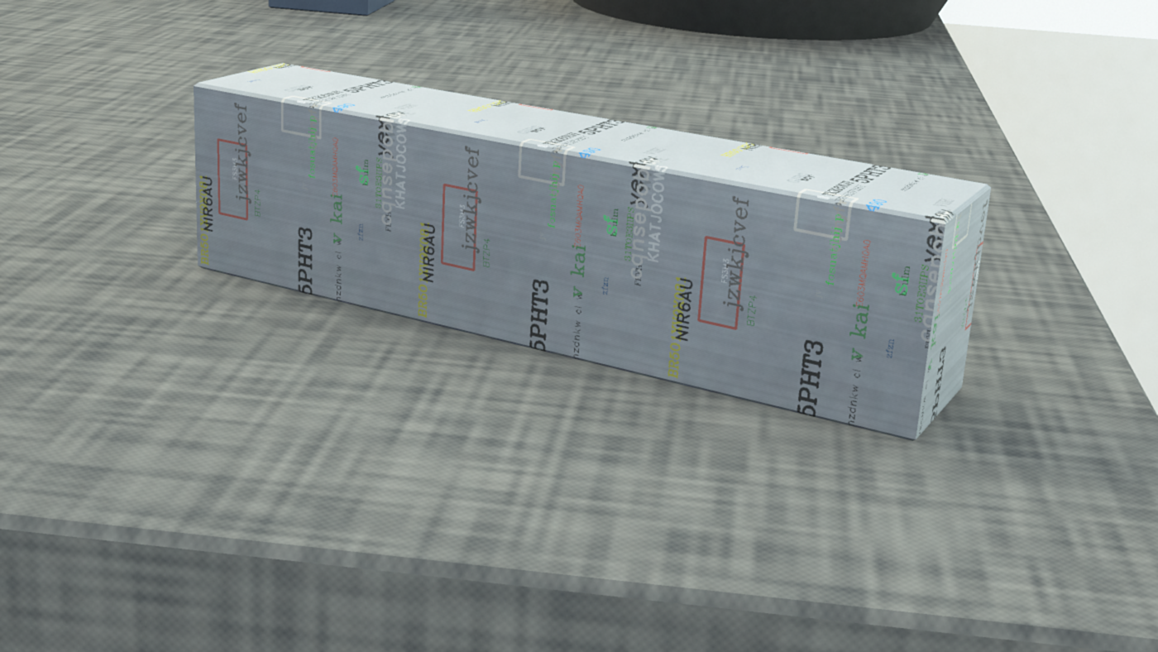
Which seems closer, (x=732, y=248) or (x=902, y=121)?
(x=732, y=248)

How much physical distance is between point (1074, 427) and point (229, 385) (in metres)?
0.181

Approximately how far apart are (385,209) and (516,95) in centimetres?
26.0

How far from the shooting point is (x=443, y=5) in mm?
832

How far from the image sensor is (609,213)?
35.9cm

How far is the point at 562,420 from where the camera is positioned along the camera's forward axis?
1.120 ft

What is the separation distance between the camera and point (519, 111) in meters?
0.395

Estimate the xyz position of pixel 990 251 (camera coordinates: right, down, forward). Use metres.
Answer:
(0.119, -0.022, 0.476)

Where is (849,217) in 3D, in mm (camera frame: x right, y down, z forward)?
(55, -22, 334)

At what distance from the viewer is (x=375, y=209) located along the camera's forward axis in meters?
0.389

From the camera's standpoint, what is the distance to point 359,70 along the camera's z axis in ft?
2.187

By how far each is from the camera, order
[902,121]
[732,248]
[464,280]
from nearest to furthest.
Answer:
[732,248]
[464,280]
[902,121]

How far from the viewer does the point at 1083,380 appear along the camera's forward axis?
1.250ft

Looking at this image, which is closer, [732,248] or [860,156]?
[732,248]

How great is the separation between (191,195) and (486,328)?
0.141 metres

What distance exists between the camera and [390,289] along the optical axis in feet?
1.290

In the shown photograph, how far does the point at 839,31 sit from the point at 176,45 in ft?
1.029
